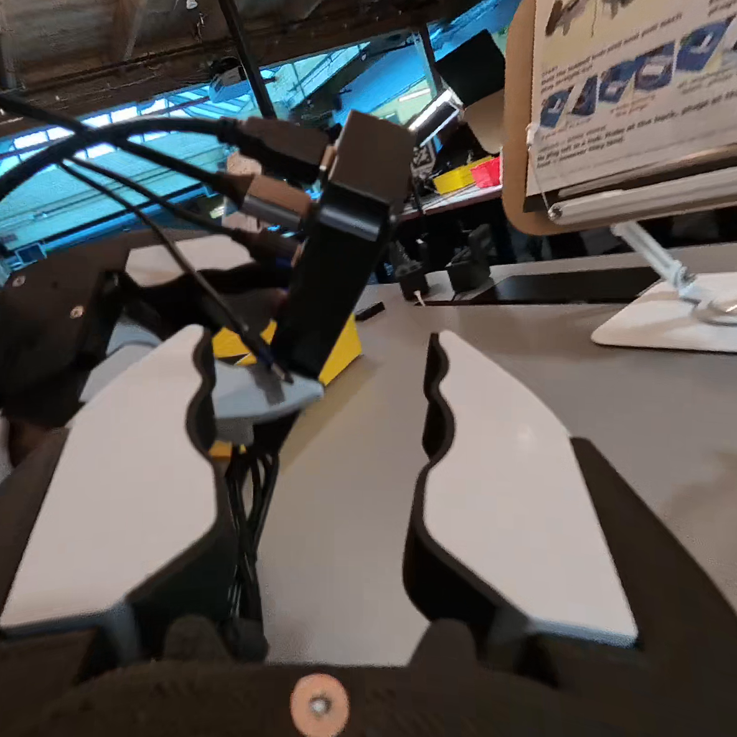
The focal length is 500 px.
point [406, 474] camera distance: 16.4 inches
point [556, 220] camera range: 18.0 inches
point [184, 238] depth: 8.7 inches
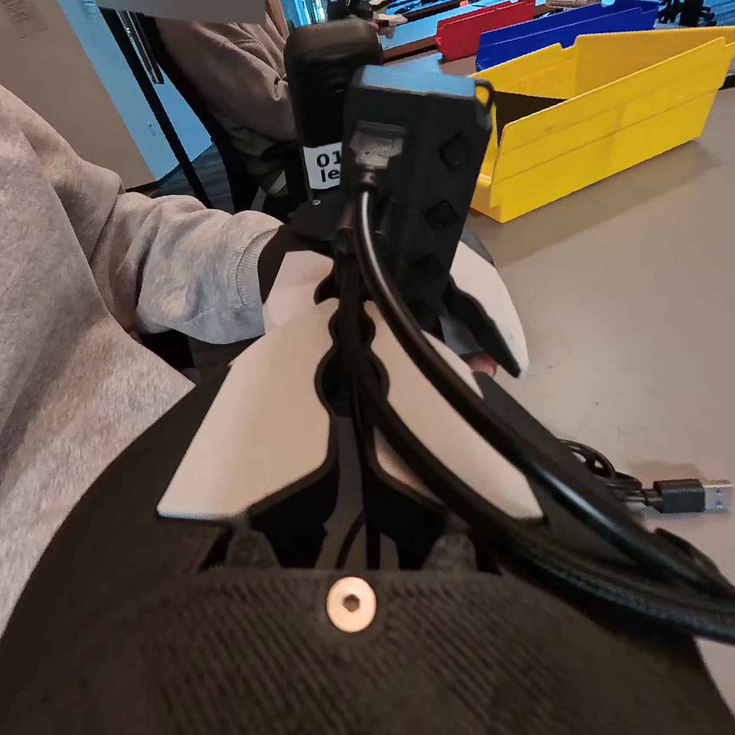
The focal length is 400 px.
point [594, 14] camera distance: 31.6 inches
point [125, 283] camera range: 13.4 inches
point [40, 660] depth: 2.0 inches
